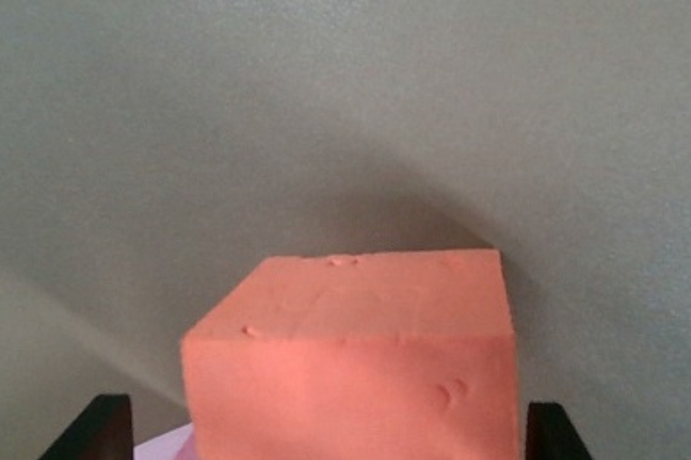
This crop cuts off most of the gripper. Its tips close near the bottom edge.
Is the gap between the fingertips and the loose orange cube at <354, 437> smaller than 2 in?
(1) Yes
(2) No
1
